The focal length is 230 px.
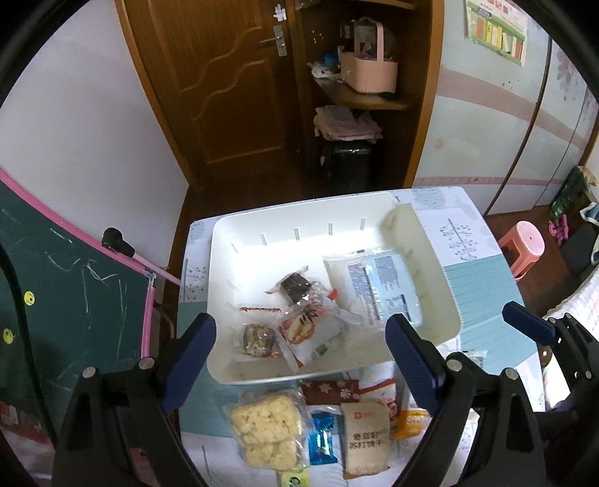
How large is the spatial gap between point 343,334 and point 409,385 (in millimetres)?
218

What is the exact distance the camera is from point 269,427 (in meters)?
0.214

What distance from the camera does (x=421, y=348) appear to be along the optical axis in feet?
0.251

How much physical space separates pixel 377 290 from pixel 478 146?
3.251 feet

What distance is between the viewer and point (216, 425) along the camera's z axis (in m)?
0.257

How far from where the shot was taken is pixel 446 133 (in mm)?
694

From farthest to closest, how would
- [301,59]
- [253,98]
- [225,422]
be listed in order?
1. [253,98]
2. [301,59]
3. [225,422]

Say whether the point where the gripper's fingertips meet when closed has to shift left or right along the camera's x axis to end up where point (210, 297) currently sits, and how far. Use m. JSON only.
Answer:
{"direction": "left", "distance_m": 0.113}

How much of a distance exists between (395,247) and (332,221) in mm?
118

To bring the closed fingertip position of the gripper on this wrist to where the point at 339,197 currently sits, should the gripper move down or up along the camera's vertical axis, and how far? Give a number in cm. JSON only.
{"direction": "up", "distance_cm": 12.2}

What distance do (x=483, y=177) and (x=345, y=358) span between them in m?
1.259

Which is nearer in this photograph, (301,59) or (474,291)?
(474,291)

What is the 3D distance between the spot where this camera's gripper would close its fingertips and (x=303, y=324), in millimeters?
160

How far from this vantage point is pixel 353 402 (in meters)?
0.254

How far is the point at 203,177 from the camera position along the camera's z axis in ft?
4.850

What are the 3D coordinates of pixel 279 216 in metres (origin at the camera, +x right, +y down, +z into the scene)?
(-0.028, -0.059, 0.360)

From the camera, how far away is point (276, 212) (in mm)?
351

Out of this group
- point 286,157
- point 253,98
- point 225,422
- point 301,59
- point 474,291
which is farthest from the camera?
point 286,157

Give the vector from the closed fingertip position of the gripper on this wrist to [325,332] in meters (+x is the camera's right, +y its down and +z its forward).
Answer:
(0.034, 0.060, 0.139)

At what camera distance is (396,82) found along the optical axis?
659 millimetres

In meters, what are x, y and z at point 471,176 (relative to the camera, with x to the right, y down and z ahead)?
(0.895, -0.402, 0.891)

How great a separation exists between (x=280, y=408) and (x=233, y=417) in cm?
6.2

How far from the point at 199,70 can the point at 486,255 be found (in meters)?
1.438

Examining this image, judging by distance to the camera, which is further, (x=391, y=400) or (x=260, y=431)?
(x=391, y=400)

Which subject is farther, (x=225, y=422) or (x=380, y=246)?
(x=380, y=246)

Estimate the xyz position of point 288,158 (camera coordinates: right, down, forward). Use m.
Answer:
(-0.063, -0.641, 1.458)

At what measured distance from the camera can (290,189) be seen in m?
1.432
